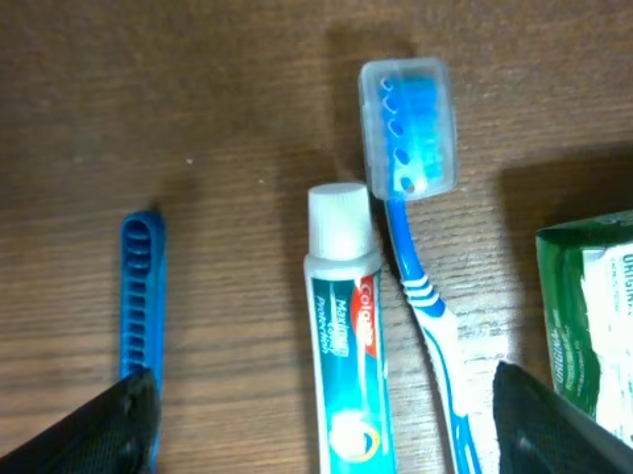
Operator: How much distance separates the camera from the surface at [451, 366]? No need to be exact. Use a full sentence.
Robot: From where the picture was taken, the surface at [451, 366] is about 14 cm away.
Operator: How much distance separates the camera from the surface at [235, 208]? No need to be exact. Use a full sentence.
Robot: From where the picture was taken, the surface at [235, 208] is about 13 cm away.
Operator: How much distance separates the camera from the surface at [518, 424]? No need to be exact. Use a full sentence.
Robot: From where the picture was taken, the surface at [518, 424] is about 8 cm away.
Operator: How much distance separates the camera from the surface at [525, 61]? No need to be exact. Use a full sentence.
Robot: From where the picture was taken, the surface at [525, 61] is about 12 cm away.
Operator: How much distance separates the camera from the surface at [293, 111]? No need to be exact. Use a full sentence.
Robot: From where the picture was taken, the surface at [293, 111] is about 12 cm away.
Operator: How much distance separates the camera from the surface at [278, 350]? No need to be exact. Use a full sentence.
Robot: From where the picture was taken, the surface at [278, 350] is about 14 cm away.
